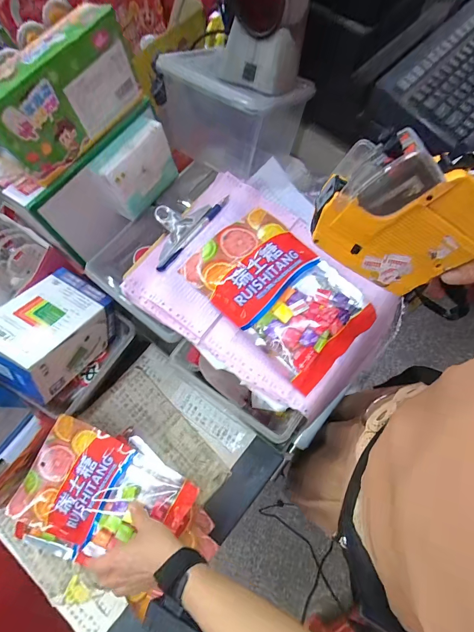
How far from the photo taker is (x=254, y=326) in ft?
1.39

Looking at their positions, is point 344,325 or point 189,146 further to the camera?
point 189,146

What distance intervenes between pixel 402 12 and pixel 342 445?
64.6 cm

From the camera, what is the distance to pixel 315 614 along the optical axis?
3.121 ft

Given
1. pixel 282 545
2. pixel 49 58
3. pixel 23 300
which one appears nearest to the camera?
pixel 49 58

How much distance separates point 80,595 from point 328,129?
2.817 feet

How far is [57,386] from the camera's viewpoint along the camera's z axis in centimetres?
49.3

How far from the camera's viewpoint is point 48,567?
0.51m

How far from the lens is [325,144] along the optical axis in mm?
563

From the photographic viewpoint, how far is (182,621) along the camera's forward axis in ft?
1.12

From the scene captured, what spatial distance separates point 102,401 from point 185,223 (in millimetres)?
372

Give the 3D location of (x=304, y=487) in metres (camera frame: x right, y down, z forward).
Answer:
(0.124, 0.319, 0.561)

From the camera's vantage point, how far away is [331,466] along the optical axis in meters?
0.49

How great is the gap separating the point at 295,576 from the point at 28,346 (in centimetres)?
115.0

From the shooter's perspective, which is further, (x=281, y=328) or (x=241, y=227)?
(x=241, y=227)

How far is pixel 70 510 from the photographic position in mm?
468

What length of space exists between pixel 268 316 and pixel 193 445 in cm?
30.6

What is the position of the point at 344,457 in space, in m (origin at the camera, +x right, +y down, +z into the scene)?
(0.162, 0.215, 0.460)

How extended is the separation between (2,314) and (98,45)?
355 mm

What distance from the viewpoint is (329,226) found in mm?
309

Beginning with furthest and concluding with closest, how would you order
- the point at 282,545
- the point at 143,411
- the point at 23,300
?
the point at 282,545, the point at 143,411, the point at 23,300

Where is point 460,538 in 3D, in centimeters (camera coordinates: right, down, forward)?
(13.1, 13.0, 17.3)

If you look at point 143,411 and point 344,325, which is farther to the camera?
point 143,411
